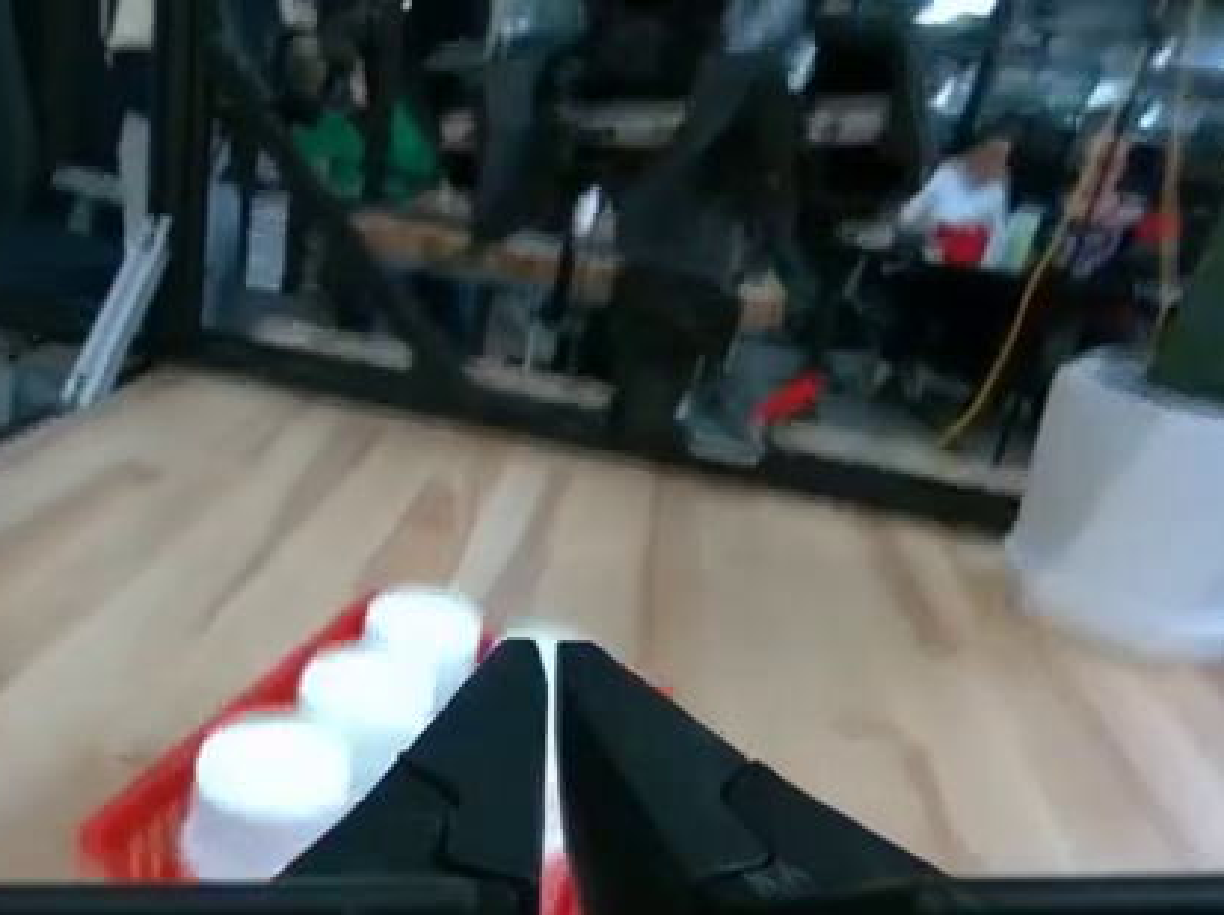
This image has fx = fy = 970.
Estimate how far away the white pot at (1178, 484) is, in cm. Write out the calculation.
Actual size: about 14.1 cm
Opposite edges: (1131, 653), (1205, 403)
Size in pixels = sqrt((1205 - 1131)^2 + (653 - 403)^2) = 261 px
Depth = focal length * actual size / size in pixels = 970 * 14.1 / 261 = 52.4 cm
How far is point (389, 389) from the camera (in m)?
0.719
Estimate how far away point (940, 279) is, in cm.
357.4
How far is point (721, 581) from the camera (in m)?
0.536
